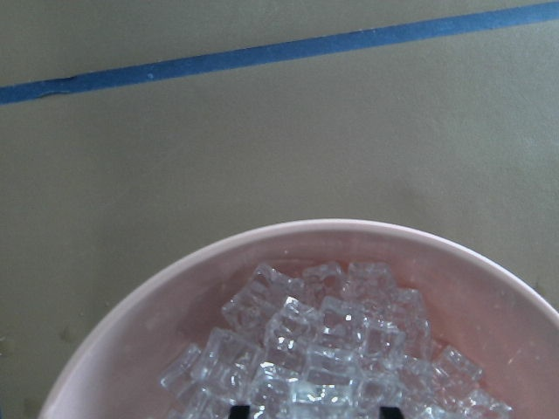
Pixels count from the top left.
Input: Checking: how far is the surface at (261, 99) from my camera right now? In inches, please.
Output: It's 9.0 in away.
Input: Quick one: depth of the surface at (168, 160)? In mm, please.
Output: About 228 mm.
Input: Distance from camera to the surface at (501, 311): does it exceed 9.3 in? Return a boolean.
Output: false
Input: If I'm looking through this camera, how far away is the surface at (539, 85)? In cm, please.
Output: About 23.3 cm from the camera.
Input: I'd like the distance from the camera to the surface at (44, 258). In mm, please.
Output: Looks like 226 mm.
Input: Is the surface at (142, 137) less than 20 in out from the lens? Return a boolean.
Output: true
